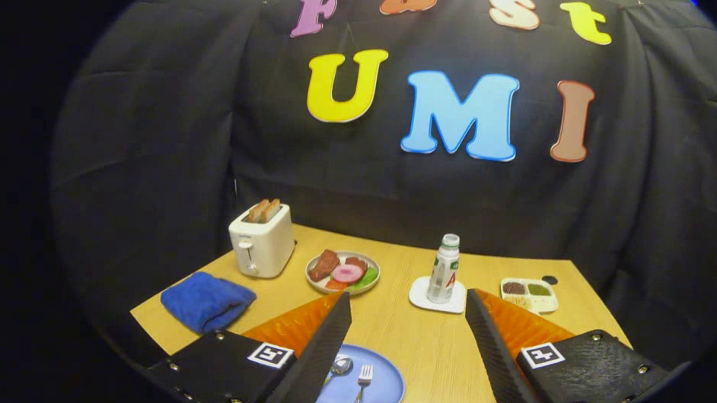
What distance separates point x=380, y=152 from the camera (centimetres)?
62.9 cm.
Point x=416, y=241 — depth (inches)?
26.2 in.
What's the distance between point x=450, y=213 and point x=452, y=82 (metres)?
0.382 m.
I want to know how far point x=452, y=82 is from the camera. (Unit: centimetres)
50.6 cm.
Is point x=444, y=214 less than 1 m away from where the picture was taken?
Yep.
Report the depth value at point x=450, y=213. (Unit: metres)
0.606 m.
